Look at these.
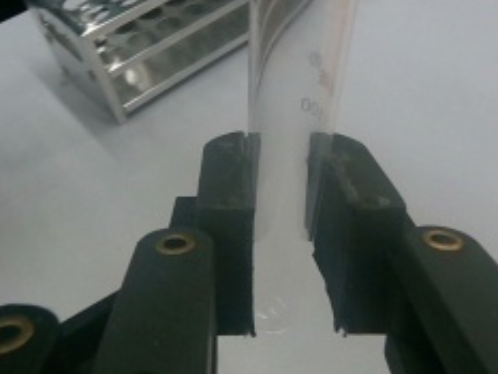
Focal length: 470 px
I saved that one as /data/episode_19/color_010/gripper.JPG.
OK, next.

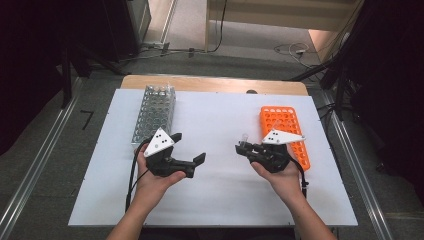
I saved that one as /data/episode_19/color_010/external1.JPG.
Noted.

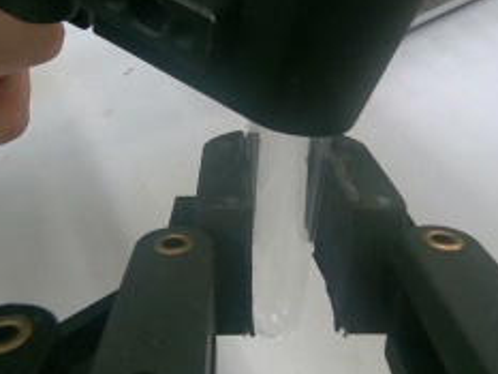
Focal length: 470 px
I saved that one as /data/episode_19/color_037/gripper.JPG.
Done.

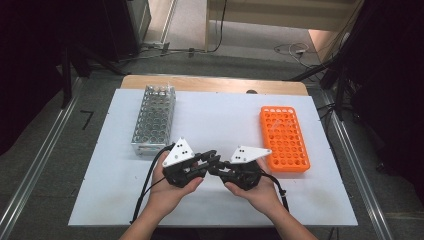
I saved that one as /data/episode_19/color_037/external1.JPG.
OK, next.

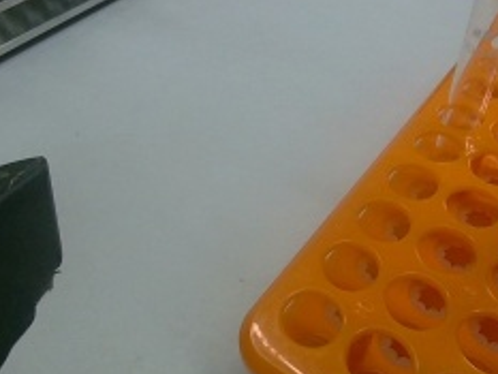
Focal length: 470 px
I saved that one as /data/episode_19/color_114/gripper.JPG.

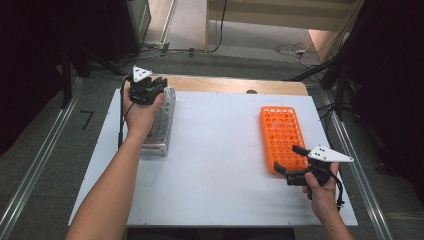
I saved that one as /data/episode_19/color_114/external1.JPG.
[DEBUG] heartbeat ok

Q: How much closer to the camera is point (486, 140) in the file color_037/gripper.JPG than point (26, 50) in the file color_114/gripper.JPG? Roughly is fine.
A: 5 inches
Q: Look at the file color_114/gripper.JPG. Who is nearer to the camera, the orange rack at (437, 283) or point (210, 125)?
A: the orange rack at (437, 283)
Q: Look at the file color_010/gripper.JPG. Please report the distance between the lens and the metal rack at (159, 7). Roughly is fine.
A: ~12 inches
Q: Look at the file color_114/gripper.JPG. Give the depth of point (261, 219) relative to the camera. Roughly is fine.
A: ~9 inches
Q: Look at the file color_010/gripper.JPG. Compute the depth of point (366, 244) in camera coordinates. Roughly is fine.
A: ~3 inches
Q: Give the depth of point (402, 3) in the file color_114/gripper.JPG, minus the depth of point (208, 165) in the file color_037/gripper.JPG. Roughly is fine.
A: 11 inches
